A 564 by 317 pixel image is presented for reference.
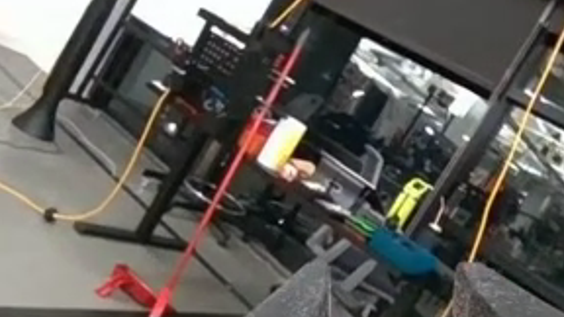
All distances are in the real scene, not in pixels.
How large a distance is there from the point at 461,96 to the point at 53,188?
215.5 centimetres

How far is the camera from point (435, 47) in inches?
134.87

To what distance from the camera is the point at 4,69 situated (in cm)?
440.9

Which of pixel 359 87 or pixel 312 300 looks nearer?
pixel 312 300

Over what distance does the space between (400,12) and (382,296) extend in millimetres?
1578

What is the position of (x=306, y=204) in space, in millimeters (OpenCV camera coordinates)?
(95, 170, 2334)

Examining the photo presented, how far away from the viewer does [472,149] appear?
328.0 centimetres

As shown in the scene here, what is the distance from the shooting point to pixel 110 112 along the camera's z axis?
4.127 m

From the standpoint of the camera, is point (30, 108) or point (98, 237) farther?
point (30, 108)

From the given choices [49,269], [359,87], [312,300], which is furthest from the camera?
[359,87]

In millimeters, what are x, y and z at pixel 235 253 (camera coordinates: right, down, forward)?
(-258, 552, 3694)

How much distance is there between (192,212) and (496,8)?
203.9cm

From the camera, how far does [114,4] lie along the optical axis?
383.9 centimetres

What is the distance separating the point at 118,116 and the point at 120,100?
0.099 metres

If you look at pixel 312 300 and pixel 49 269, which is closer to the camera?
pixel 312 300

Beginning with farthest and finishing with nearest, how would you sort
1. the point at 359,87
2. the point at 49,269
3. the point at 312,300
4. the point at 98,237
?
1. the point at 359,87
2. the point at 98,237
3. the point at 49,269
4. the point at 312,300

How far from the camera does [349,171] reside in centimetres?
247.6

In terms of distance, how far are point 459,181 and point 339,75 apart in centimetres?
93.5

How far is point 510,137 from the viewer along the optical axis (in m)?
3.311

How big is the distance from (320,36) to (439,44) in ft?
2.413

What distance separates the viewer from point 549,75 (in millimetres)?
3277

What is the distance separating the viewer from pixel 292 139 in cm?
249.9

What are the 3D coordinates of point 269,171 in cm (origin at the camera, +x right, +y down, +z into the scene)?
(-4.3, 5.1, 247.0)
